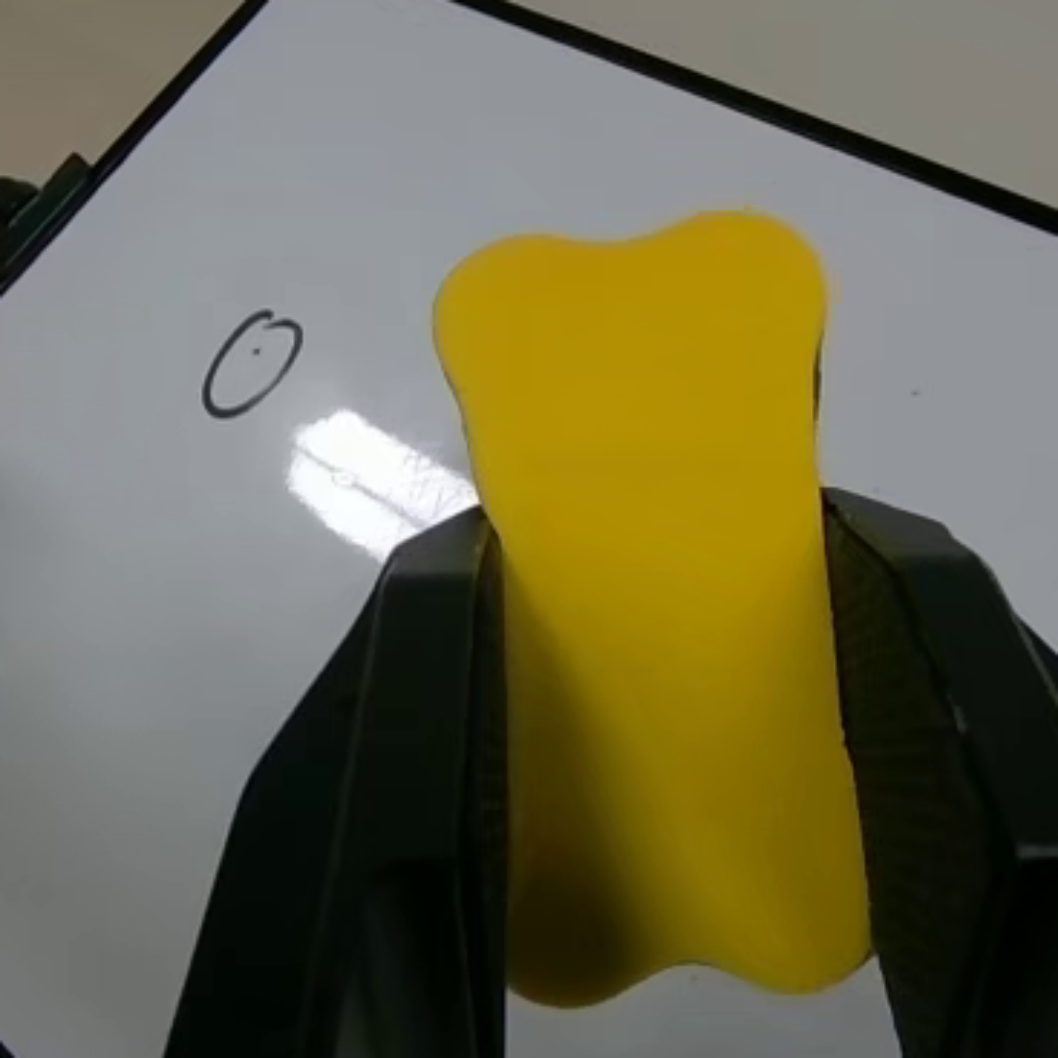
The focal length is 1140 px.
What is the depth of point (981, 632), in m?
0.074
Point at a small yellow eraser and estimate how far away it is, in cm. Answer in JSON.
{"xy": [655, 586], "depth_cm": 9.3}
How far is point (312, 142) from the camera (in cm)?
22.5
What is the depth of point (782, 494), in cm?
9.5
